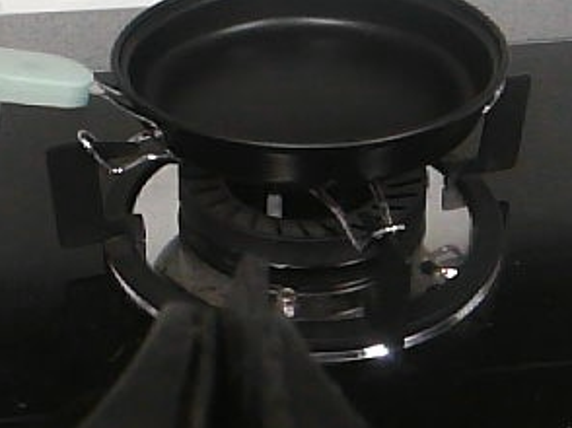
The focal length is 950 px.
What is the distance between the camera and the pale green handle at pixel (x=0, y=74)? About 33.0 centimeters.
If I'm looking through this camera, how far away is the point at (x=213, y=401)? Looks like 10.3 centimeters.
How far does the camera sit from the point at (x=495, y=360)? About 37.8 centimeters.
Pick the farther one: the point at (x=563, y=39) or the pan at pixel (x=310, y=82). It would be the point at (x=563, y=39).
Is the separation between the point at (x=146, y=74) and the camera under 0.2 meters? No
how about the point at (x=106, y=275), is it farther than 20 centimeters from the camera Yes
